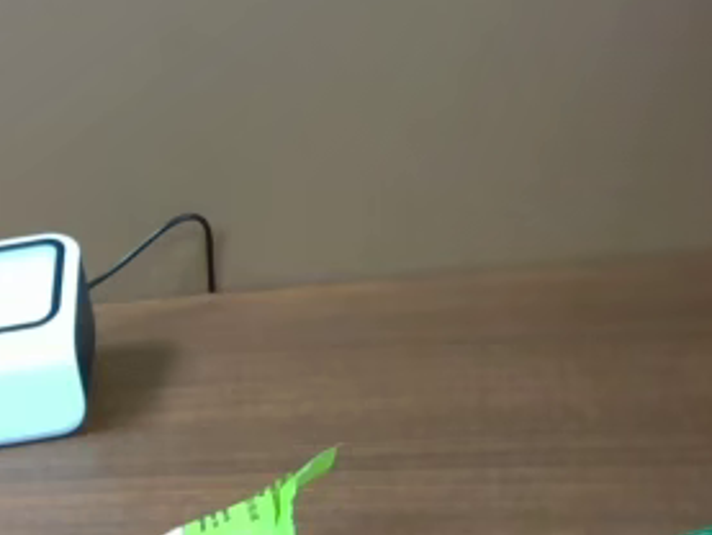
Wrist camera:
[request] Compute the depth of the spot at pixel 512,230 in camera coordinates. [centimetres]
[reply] Estimated at 61 centimetres.
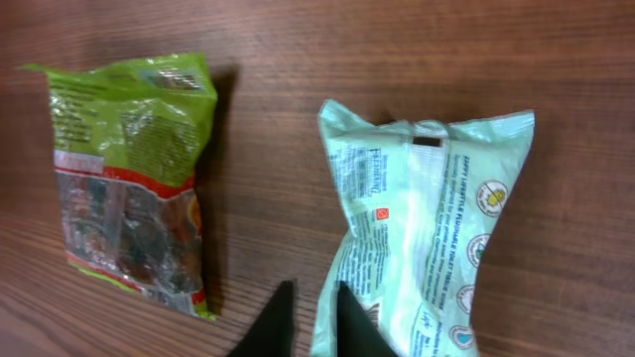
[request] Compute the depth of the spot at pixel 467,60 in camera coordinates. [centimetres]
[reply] Estimated at 14 centimetres.
